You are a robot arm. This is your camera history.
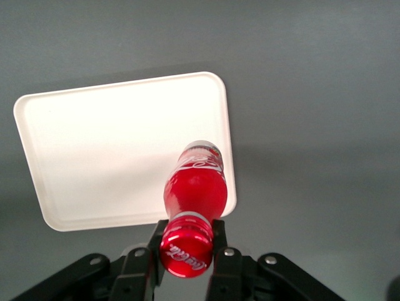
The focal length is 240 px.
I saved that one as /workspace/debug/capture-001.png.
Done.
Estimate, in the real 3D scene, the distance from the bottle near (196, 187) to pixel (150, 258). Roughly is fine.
Around 3 inches
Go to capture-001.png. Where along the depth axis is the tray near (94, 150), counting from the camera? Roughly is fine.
Around 18 inches
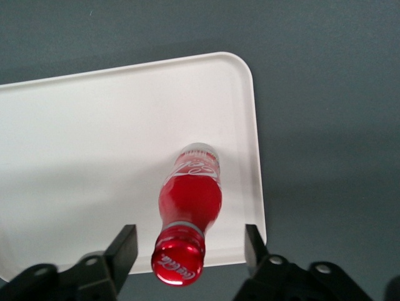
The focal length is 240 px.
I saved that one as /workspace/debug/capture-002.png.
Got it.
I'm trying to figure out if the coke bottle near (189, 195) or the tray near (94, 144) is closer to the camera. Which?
The coke bottle
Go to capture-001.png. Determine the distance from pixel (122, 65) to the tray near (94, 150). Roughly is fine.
Around 7 inches
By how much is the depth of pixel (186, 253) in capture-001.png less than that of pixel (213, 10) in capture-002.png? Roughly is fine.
5 inches
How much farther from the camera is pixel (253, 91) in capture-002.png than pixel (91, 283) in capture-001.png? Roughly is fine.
7 inches
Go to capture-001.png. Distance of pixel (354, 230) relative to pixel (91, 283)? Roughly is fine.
Around 21 inches
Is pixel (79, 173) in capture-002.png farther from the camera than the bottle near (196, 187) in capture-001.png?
Yes
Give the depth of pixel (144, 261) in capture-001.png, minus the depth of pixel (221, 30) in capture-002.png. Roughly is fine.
-6 inches
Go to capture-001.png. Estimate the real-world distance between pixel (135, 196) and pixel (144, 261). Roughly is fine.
Around 15 inches
